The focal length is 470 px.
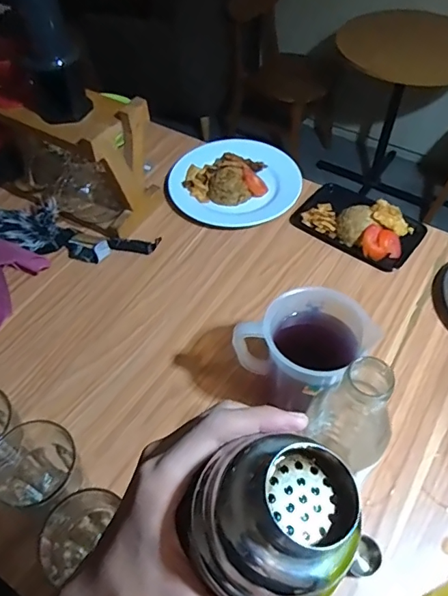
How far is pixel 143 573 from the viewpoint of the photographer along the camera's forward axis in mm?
234

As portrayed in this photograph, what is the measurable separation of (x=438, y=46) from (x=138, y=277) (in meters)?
1.725

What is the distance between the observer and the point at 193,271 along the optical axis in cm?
80.5

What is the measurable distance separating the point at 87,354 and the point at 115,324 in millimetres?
65

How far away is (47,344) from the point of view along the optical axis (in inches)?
28.24

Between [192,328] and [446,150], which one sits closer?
[192,328]

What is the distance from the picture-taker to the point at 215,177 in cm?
90.3

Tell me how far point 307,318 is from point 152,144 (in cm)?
62.2

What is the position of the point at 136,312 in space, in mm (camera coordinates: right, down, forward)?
(-141, 24, 754)

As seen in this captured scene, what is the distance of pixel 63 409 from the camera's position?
2.131ft

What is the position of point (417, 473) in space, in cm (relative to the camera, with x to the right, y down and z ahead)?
(24.4, 22.2, 58.9)

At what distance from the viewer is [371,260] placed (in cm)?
79.5

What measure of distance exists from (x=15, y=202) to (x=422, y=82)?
1748 millimetres

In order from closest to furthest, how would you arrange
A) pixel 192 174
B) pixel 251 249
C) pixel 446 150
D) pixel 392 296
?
1. pixel 392 296
2. pixel 251 249
3. pixel 192 174
4. pixel 446 150

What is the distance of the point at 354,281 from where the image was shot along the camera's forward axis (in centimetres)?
78.3

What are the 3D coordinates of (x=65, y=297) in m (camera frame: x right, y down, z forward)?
(-0.263, -0.001, 0.776)

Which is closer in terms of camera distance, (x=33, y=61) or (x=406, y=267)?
(x=33, y=61)

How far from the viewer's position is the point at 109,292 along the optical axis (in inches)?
30.57

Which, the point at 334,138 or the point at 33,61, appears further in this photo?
the point at 334,138

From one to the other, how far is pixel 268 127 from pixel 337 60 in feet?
1.547

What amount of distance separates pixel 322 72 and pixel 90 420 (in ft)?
7.093

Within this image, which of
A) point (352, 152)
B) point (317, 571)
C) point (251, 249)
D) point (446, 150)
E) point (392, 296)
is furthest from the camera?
point (352, 152)

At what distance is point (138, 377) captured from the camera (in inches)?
26.89
